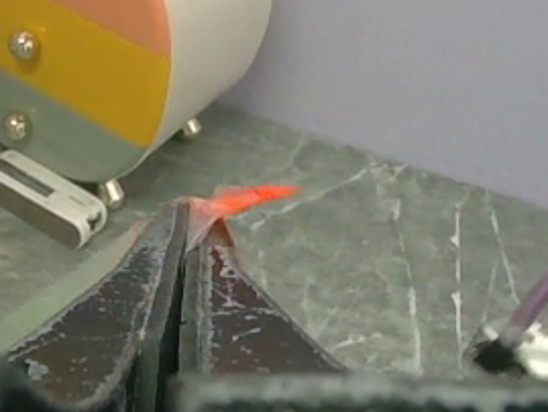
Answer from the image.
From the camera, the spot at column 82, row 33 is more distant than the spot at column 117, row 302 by 451 millimetres.
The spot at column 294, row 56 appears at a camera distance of 760 millimetres.
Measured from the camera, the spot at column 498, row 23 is 699 millimetres away.
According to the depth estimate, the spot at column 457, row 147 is 795 millimetres from the camera.
